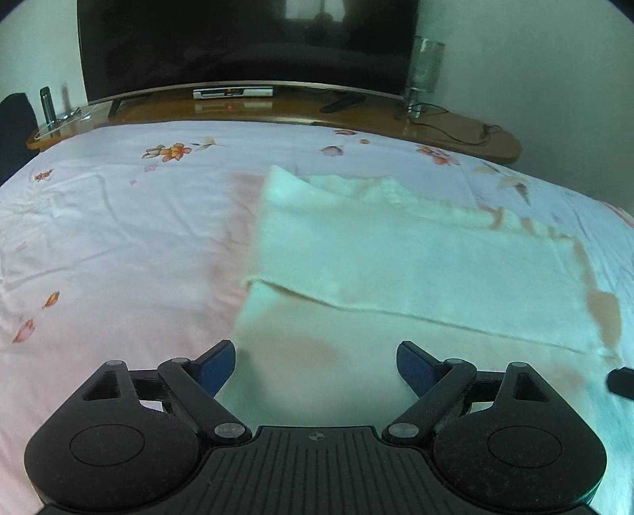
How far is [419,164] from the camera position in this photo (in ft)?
1.25

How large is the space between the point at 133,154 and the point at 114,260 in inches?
8.92

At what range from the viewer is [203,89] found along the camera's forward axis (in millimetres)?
782

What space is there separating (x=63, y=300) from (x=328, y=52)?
855 millimetres

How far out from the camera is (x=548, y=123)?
848 mm

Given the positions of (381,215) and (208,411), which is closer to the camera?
(208,411)

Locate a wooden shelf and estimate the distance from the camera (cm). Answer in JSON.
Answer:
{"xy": [277, 111], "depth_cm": 75.4}

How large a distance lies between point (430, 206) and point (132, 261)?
0.986 feet

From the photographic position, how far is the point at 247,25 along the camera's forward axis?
618 millimetres

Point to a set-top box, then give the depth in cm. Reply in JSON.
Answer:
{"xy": [234, 93], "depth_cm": 79.8}

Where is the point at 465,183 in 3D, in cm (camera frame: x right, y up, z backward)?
(20.7, 12.7, -36.4)

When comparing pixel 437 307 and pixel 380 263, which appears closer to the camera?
pixel 437 307

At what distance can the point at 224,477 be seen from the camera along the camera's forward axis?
45mm

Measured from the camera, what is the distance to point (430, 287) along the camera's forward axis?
0.22m

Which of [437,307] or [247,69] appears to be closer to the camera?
[437,307]

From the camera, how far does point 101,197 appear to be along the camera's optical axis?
27.3 cm

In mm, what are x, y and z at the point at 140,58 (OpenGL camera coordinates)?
(-604, 737, -672)

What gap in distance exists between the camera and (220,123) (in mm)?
425

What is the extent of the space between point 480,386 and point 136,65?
46.80 inches

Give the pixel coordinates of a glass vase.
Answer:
(424,67)

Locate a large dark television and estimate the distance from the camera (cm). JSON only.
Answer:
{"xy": [246, 40], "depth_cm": 65.4}

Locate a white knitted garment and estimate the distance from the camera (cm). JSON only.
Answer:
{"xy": [396, 258], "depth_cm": 23.6}

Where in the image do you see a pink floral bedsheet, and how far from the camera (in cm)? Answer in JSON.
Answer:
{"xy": [119, 238], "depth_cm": 23.3}
